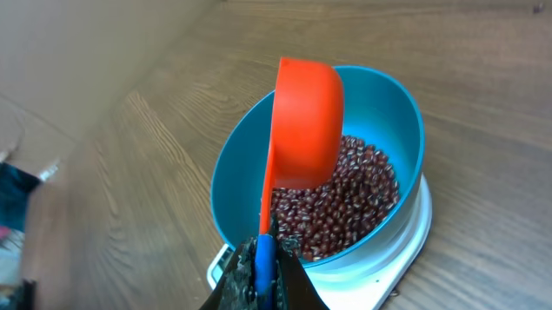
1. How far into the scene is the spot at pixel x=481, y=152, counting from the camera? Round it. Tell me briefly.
It's roughly 25 cm from the lens.
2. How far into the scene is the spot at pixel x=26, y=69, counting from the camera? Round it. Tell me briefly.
It's roughly 70 cm from the lens.
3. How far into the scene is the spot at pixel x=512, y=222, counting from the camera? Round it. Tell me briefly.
It's roughly 21 cm from the lens.
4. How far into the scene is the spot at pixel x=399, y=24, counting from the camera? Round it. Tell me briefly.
It's roughly 39 cm from the lens.
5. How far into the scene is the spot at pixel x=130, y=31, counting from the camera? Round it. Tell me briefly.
It's roughly 79 cm from the lens.
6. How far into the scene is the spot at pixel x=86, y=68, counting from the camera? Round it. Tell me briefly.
It's roughly 77 cm from the lens.
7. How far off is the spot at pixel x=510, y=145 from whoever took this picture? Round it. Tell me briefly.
The depth is 24 cm.
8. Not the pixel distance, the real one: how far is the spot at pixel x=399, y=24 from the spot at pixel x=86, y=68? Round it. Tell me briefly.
Close to 80 cm.
